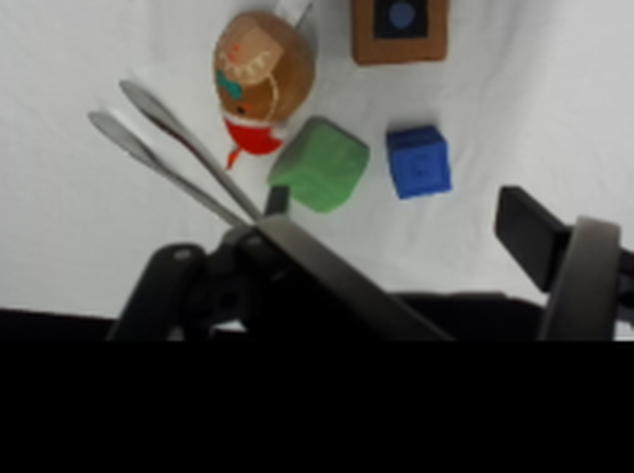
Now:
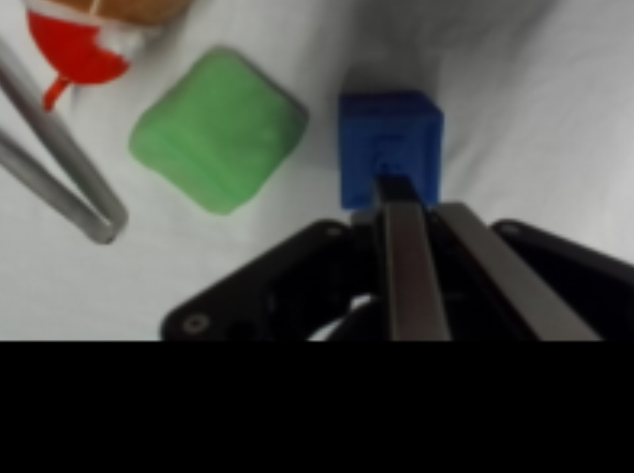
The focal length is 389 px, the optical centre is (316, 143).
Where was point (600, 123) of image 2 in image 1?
[541, 128]
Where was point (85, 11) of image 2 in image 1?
[262, 120]
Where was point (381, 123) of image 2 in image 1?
[414, 151]
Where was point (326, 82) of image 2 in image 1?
[377, 128]
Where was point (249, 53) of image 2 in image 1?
[331, 118]
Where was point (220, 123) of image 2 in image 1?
[326, 162]
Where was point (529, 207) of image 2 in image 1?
[509, 183]
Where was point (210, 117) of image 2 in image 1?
[320, 160]
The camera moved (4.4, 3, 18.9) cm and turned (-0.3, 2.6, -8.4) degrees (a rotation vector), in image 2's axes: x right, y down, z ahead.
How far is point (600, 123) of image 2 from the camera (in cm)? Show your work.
In image 1: (541, 128)
Lens distortion: small
With the camera's turn undone = (541, 128) rotated by (0.3, -2.6, 8.4) degrees = (518, 157)
Disparity in x = 518 - 600 = -82 px
Pixels from centre = 518 - 316 = 202 px
Depth = (focal length * move right - pixels from centre * move ahead) / disparity = (389 * 4.4 - 202 * 18.9) / (-82) = (1711.6 - 3817.8) / (-82) = -2106.2 / (-82) = 25.7 cm
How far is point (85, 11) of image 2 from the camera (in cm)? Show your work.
In image 1: (262, 120)
Lens distortion: small
With the camera's turn undone = (262, 120) rotated by (0.3, -2.6, 8.4) degrees = (248, 109)
Disparity in x = 248 - 85 = 163 px
Pixels from centre = 248 - 316 = -68 px
Depth = (focal length * move right - pixels from centre * move ahead) / disparity = (389 * 4.4 - (-68) * 18.9) / 163 = (1711.6 - (-1285.2)) / 163 = 2996.8 / 163 = 18.4 cm
